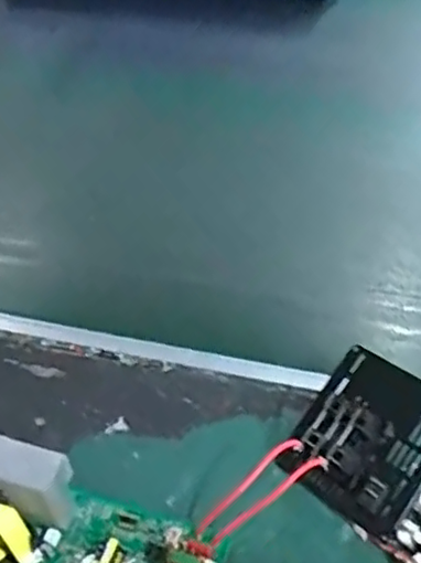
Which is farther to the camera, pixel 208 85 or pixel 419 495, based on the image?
pixel 208 85

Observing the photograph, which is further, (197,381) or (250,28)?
(250,28)

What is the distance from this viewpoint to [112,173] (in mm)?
1393

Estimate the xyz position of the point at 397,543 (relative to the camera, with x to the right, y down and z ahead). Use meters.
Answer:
(0.111, 0.155, 0.395)

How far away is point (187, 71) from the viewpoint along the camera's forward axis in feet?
3.708

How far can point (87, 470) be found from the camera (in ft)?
1.484

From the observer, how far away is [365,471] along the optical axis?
1.365ft

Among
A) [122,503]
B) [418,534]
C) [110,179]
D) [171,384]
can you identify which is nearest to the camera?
[418,534]

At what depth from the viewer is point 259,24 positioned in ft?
3.506

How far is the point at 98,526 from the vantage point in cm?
41.8

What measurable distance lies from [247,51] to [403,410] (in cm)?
82.2

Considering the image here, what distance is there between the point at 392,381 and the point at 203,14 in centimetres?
80.3

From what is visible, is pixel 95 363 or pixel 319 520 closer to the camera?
pixel 319 520

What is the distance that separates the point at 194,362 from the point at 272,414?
7.5 centimetres

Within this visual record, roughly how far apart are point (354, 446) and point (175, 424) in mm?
127

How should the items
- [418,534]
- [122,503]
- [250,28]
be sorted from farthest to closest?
[250,28] → [122,503] → [418,534]

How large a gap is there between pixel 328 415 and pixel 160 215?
101.7cm

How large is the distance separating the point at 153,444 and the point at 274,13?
32.21 inches

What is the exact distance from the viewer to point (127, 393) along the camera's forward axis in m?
0.490

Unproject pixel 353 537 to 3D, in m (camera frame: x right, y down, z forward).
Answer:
(0.087, 0.156, 0.408)

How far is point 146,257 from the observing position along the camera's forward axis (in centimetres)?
146.1

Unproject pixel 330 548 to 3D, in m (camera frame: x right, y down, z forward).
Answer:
(0.072, 0.161, 0.404)

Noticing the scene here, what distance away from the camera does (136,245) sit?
4.900 ft
